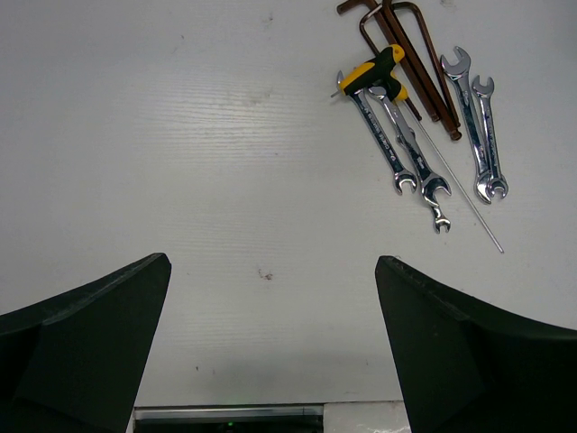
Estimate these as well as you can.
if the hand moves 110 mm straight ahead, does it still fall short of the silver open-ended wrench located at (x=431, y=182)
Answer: yes
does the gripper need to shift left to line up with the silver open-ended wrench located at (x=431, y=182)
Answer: no
